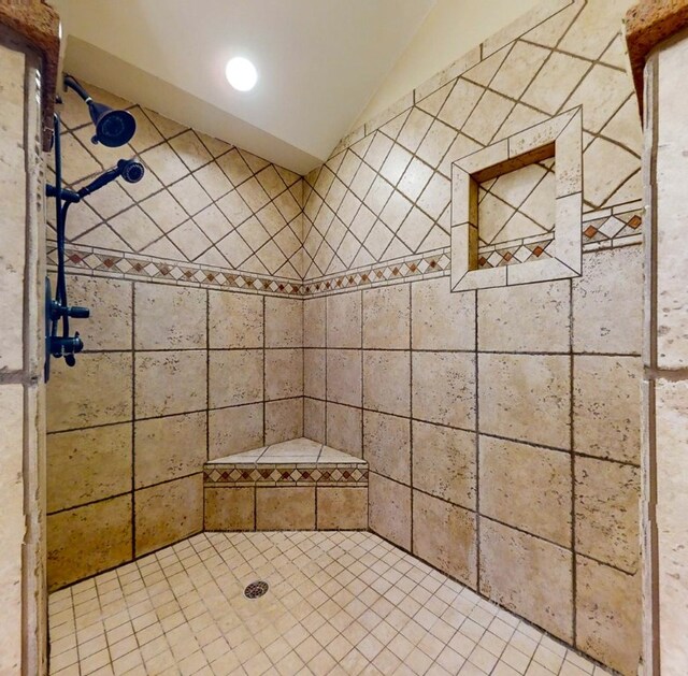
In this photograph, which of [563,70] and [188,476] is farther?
[188,476]

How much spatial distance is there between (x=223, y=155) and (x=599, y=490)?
2314 mm

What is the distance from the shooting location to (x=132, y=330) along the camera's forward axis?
1553 millimetres

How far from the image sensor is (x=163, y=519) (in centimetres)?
164

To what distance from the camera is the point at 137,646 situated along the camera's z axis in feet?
3.65

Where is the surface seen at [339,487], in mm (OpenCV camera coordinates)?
(-26, 809, 1789)

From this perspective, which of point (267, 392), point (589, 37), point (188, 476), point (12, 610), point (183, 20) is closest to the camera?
point (12, 610)

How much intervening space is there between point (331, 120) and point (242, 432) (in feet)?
6.14

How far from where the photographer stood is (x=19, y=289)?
43 cm

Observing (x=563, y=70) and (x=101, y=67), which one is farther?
(x=101, y=67)

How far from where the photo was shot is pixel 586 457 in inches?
43.5

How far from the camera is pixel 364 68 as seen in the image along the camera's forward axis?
1.70m

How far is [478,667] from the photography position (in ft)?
3.46

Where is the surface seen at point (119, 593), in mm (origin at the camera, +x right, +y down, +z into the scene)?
(-913, 1042, 1346)

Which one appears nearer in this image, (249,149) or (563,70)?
(563,70)

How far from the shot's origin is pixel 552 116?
1.19 metres

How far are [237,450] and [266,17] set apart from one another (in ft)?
6.89

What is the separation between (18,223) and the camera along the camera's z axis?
435 millimetres

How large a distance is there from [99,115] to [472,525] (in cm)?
202

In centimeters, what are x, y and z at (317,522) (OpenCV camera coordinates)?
(-14, 100, 179)

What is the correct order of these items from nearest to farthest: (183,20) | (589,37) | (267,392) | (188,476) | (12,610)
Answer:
(12,610) → (589,37) → (183,20) → (188,476) → (267,392)

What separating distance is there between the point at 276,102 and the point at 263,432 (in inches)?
72.2

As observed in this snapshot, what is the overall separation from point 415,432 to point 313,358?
84 cm
